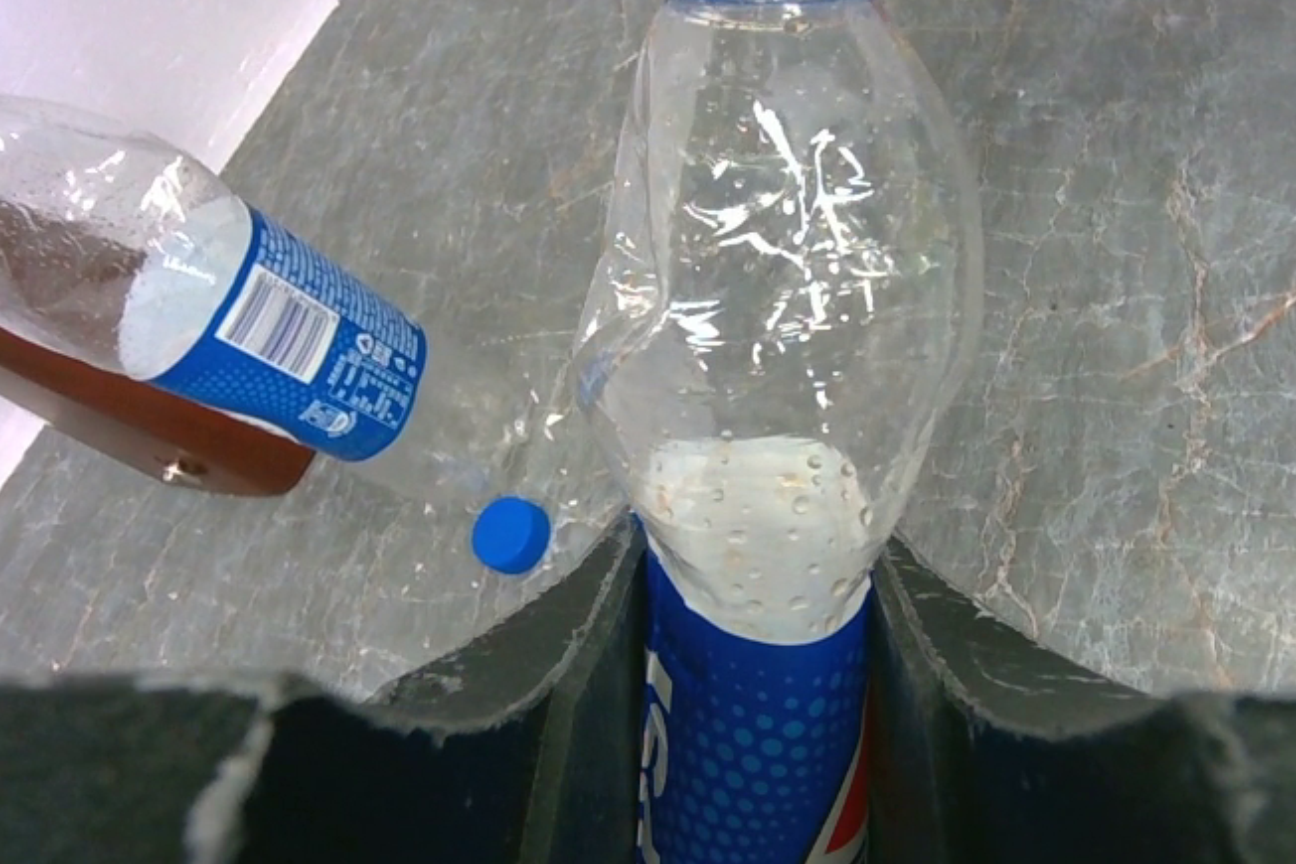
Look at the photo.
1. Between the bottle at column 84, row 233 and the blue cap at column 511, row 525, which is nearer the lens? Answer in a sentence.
The bottle is closer.
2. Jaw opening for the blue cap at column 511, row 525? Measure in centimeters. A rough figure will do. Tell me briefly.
Best guess: 3 centimetres.
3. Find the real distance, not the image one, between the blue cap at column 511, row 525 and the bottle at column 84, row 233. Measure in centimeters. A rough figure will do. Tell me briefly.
Roughly 17 centimetres in a straight line.
